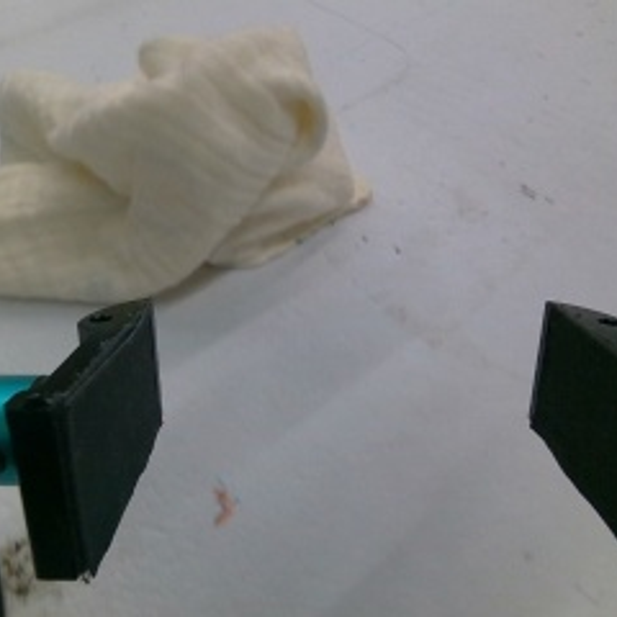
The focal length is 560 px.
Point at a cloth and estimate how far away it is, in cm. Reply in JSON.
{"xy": [173, 170], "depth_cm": 16.9}
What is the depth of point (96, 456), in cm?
7.5
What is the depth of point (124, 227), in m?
0.192
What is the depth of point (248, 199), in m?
0.182
